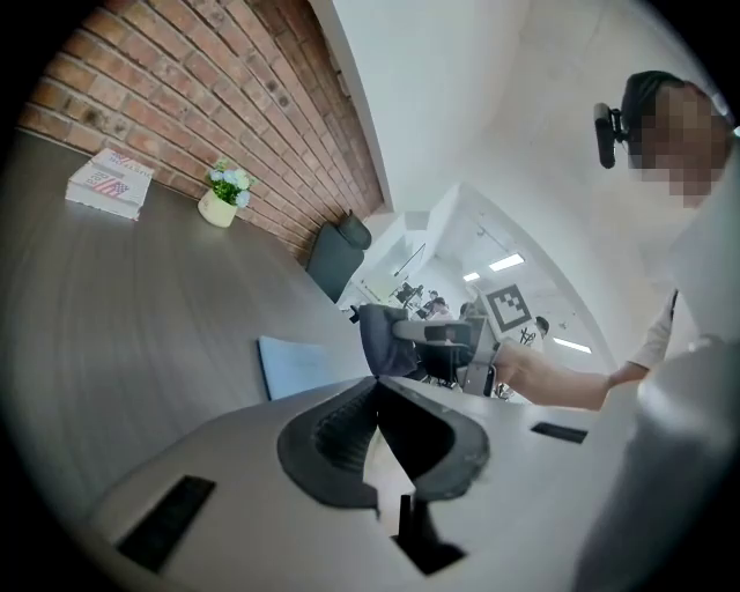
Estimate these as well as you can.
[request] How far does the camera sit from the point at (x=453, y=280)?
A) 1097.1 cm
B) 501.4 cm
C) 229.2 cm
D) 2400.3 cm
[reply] B
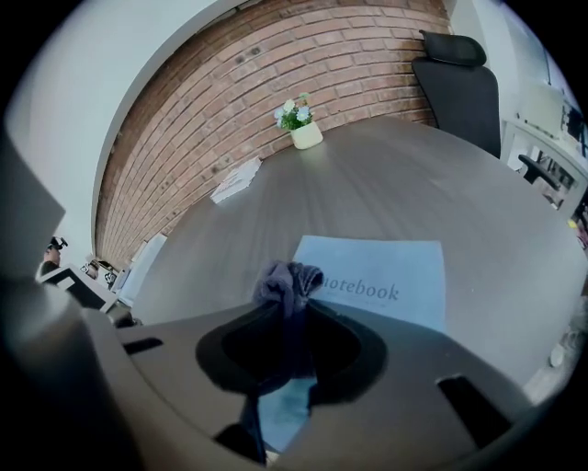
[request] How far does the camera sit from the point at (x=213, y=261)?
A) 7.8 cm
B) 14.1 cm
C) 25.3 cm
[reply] C
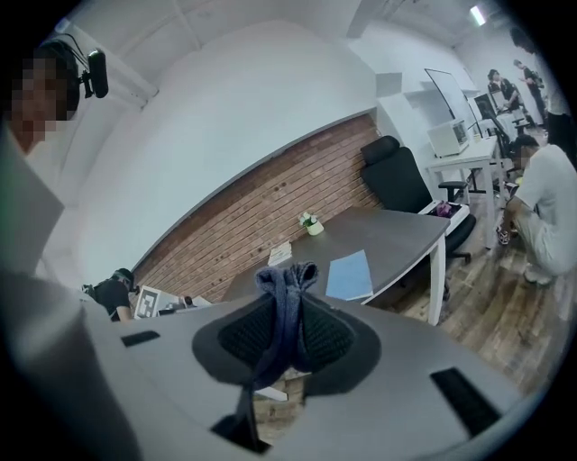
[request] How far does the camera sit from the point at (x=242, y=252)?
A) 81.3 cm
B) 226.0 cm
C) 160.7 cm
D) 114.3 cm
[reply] D
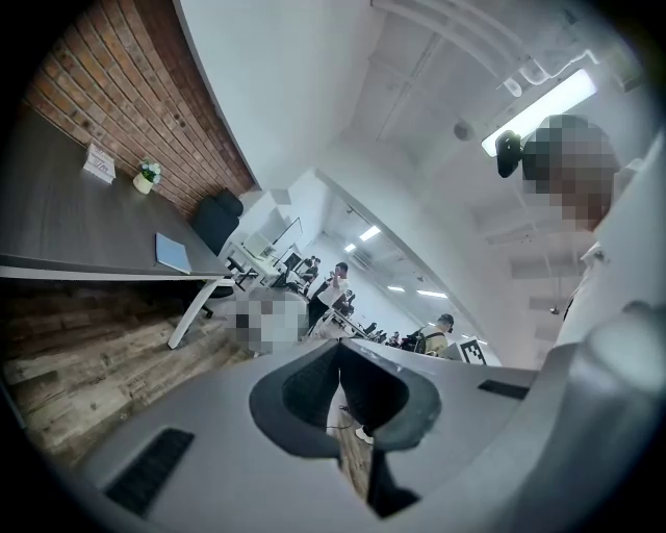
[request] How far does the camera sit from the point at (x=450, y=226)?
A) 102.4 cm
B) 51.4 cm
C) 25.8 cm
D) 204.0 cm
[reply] D
